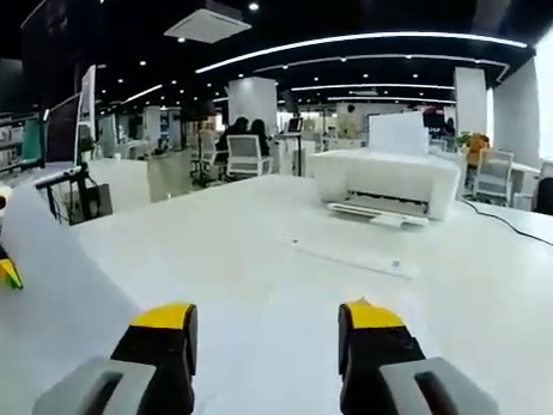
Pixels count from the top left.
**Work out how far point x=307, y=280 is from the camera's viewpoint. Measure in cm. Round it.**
around 37 centimeters

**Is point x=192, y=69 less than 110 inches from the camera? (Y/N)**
N

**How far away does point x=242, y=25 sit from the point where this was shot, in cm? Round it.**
around 277 centimeters

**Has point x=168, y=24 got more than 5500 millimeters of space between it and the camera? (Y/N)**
N

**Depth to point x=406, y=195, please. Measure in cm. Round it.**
around 63 centimeters

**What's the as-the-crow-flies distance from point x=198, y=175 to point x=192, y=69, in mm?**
around 2368 millimeters

